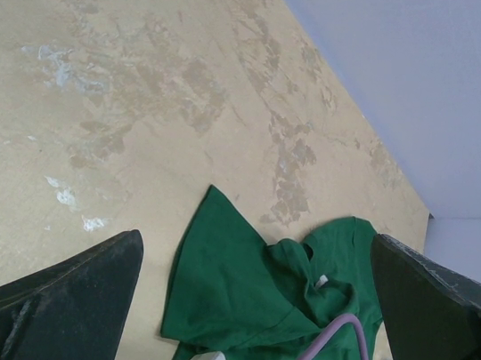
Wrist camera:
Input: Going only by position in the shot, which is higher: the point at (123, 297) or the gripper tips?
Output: The gripper tips are higher in the shot.
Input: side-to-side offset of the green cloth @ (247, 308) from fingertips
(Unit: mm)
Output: In the left-right direction, the green cloth @ (247, 308) is displaced from the claw by 24 mm to the left.
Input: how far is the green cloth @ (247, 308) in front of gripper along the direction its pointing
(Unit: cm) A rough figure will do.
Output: Depth-wise, along the approach, the green cloth @ (247, 308) lies in front of the fingers by 10 cm.
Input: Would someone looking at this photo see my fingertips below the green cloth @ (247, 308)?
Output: No.
